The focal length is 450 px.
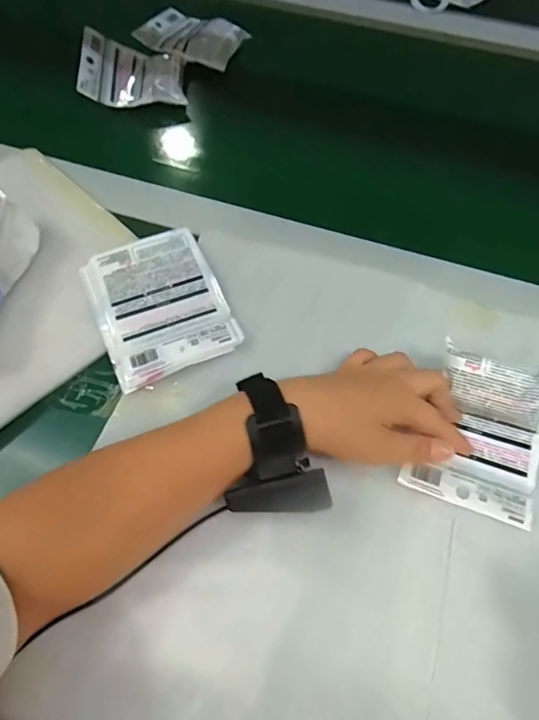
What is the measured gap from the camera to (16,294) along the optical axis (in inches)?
16.06

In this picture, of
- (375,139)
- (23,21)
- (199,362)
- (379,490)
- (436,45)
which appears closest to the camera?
(379,490)

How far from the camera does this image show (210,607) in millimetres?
300

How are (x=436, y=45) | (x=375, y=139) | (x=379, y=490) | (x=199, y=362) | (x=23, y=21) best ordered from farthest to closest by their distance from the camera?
1. (x=23, y=21)
2. (x=375, y=139)
3. (x=436, y=45)
4. (x=199, y=362)
5. (x=379, y=490)

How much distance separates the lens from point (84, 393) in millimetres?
379

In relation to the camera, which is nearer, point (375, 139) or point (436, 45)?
point (436, 45)

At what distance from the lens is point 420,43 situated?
57.0cm

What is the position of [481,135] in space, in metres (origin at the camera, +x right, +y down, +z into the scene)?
(0.303, -0.320, 0.640)

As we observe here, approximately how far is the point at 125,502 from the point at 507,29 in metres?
0.780

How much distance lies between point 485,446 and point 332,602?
166mm

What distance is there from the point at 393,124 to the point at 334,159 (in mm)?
91

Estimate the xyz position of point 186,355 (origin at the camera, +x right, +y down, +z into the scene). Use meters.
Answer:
(-0.070, -0.004, 0.376)

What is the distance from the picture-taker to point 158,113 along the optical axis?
57.0cm

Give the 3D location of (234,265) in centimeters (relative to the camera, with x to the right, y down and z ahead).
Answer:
(-3.3, -9.0, 42.6)

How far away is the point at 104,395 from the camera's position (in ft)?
1.246

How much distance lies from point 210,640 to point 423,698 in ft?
0.455

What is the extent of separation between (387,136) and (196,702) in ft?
2.214

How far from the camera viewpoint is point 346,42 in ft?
1.909

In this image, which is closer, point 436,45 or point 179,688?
point 179,688

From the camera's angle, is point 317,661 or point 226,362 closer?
point 317,661

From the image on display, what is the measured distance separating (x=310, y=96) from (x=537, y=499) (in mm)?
570

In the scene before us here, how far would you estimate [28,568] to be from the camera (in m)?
0.258

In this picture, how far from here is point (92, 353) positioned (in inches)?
15.22
